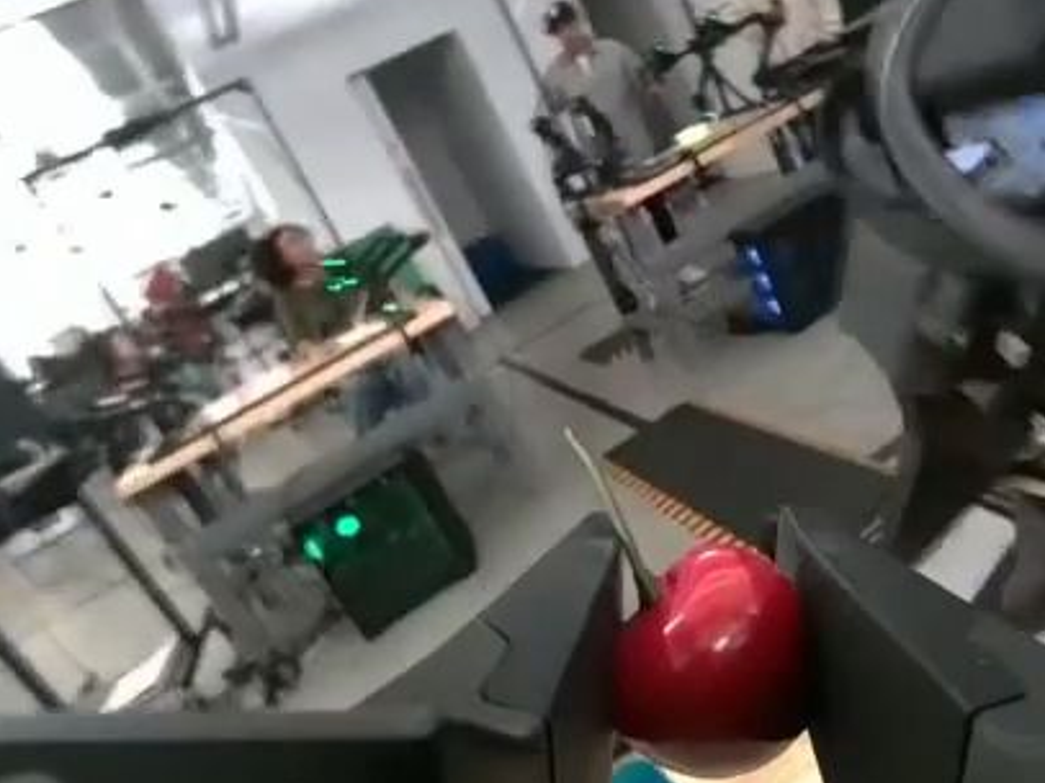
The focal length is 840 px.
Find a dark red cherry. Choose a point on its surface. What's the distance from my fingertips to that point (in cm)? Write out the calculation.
Where the fingertips would meet: at (697, 548), depth ≈ 11.0 cm
Dark red cherry: at (706, 658), depth ≈ 8.6 cm
Forward = object depth − fingertip depth = 8.6 − 11.0 = -2.4 cm
Right of the fingertips ≈ -0.1 cm
Down from the fingertips ≈ 0.7 cm
Total distance = √(forward² + right² + down²) = √((-2.4)² + (-0.1)² + 0.7²) = 2.5 cm
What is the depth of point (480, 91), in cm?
506.8
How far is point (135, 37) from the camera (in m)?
4.184
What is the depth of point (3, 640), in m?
2.943
